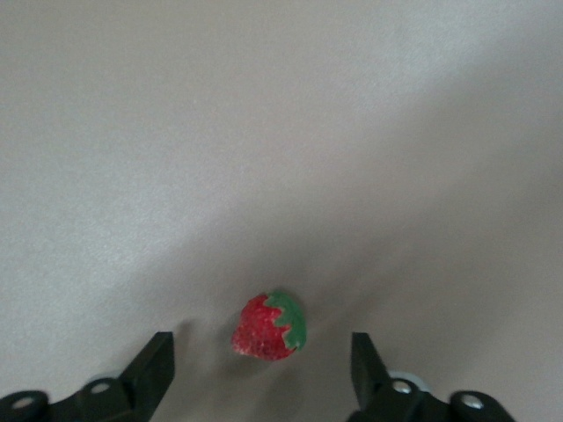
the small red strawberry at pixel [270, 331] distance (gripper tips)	1.6 cm
